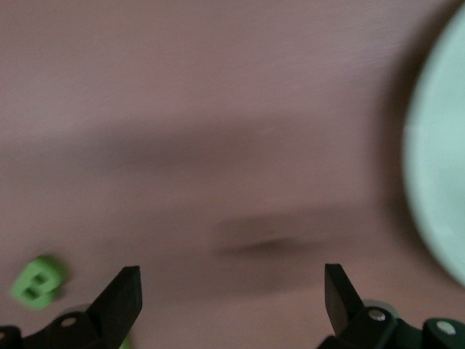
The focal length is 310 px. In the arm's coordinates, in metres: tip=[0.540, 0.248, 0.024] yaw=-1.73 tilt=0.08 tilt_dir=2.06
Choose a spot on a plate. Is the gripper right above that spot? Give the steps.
Plate: pixel (456, 133)
Where the gripper would land: (238, 245)
Error right in the picture ≈ 0.124 m
Error up in the picture ≈ 0.069 m
Picture right, in the arm's axes = (cos(yaw), sin(yaw)) = (cos(-1.73), sin(-1.73)) = (-0.159, -0.987)
Picture up, in the arm's axes = (-sin(yaw), cos(yaw)) = (0.987, -0.159)
Move = error right × picture right + error up × picture up = 0.124 × (-0.159, -0.987) + 0.069 × (0.987, -0.159) = (0.048, -0.133) m
New position = tip + move = (0.540, 0.248) + (0.048, -0.133) = (0.588, 0.115) m
Distance to move = √(0.048² + (-0.133)²) = 0.141 m
Lined up (within 0.02 m)? 0.141 ≥ 0.02, so no
